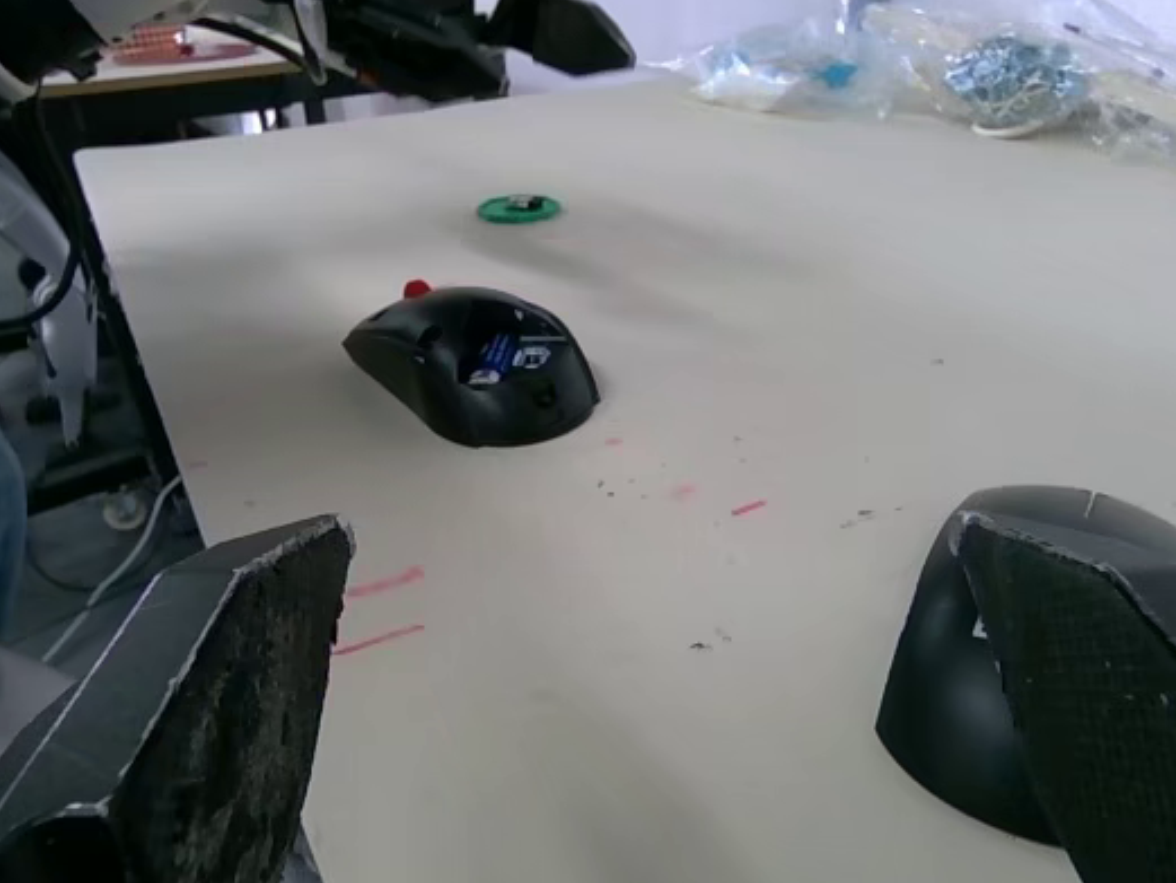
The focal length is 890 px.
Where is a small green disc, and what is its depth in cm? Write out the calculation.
Position in the image: (515, 208)
Endpoints: (477, 210), (560, 210)
Apparent size = 560 - 477 = 83 px
Real size ≈ 5.0 cm
Distance = focal length · real size / apparent size = 890 · 5.0 / 83 = 53.6 cm
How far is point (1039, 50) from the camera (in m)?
0.632
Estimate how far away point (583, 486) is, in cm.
26.6
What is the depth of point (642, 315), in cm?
38.1
